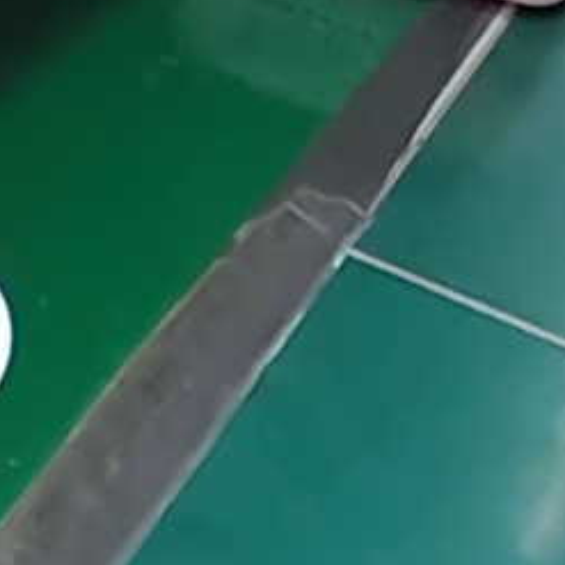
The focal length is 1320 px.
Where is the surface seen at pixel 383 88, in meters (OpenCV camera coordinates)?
(0.063, -0.122, 0.820)

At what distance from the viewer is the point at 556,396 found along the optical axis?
0.543 metres

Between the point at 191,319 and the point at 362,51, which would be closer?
the point at 191,319

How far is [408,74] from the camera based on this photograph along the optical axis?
0.808 metres

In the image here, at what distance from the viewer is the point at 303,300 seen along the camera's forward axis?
1.839ft

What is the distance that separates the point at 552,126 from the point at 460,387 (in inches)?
9.59

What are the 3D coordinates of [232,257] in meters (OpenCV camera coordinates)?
(-0.022, -0.011, 0.575)

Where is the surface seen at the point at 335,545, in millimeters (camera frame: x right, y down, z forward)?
(19, 93, 482)

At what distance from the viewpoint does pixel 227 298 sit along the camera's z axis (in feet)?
1.822

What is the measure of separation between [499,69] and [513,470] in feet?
0.996

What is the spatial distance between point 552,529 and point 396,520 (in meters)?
0.057

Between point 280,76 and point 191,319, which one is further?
point 280,76

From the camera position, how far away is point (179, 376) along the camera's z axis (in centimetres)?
52.4

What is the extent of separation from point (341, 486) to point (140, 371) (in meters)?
0.088

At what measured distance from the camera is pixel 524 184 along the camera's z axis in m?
0.680

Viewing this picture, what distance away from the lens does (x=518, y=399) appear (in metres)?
0.538

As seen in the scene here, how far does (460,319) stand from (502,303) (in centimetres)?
2.9

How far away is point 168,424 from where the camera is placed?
509 millimetres

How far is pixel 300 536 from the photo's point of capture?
0.484 metres

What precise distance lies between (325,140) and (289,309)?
0.324 metres
